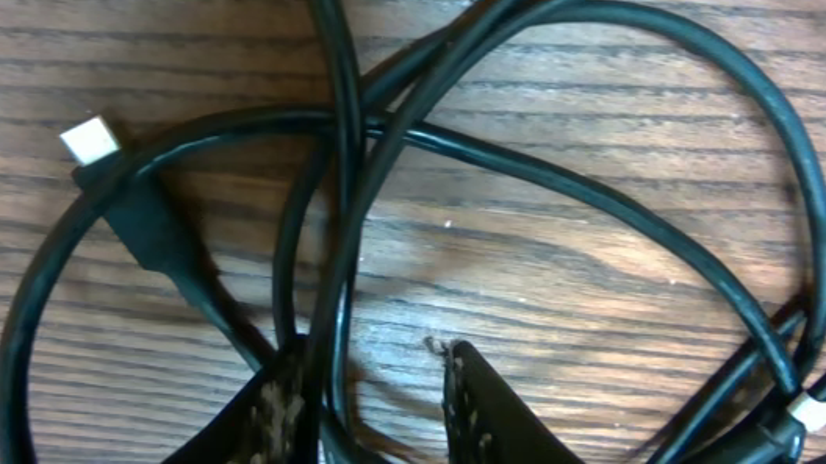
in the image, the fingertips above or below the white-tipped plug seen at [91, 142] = below
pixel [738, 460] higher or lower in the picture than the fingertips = lower
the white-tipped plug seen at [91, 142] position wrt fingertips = left 0.052 metres, up 0.039 metres, forward 0.013 metres
